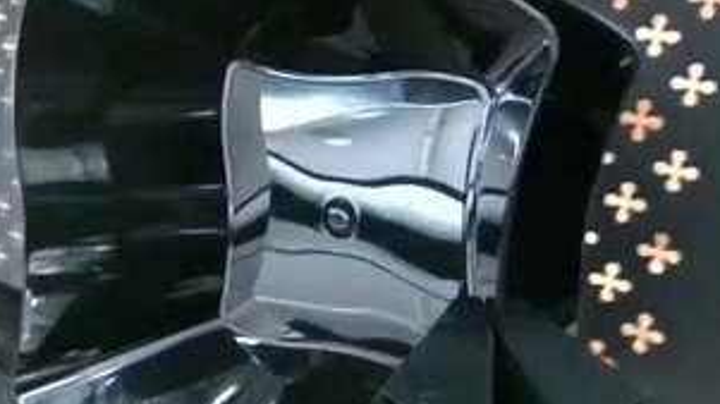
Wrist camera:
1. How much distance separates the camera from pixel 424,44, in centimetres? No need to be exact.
12 centimeters
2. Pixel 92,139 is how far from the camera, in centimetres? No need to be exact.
14 centimeters
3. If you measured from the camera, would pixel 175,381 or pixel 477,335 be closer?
pixel 477,335
